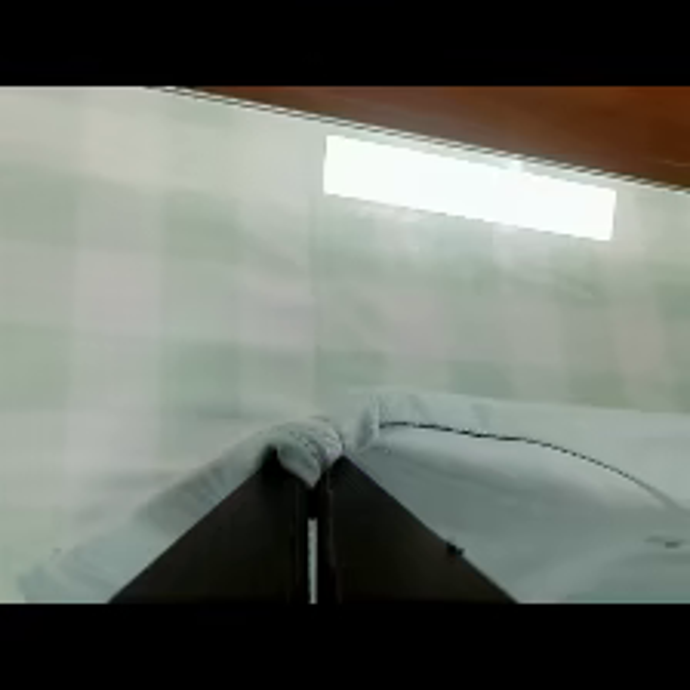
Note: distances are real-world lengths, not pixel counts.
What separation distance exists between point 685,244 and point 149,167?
0.35 m

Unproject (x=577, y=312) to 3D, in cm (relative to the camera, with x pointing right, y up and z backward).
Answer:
(15.1, 2.6, -43.6)

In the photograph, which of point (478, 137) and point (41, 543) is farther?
point (478, 137)

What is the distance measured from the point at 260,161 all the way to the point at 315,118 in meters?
0.05

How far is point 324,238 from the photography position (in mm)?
392

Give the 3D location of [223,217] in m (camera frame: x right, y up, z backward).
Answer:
(-0.050, 0.071, -0.376)

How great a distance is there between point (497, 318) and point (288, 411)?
0.14 m

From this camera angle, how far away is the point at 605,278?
452mm

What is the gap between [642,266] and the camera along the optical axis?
0.47 m

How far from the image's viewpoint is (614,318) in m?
0.45

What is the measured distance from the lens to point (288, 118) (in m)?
0.41

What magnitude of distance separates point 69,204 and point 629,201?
0.35 metres

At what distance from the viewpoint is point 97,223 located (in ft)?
1.15

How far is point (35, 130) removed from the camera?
35.5 centimetres

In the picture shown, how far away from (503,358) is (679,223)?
0.601ft

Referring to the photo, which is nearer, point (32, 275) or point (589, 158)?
point (32, 275)

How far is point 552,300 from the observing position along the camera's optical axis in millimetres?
433

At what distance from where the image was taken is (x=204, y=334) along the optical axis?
35.2 cm

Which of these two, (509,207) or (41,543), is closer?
(41,543)

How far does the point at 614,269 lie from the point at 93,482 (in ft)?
1.08

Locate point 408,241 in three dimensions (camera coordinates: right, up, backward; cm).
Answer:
(4.8, 6.4, -41.0)
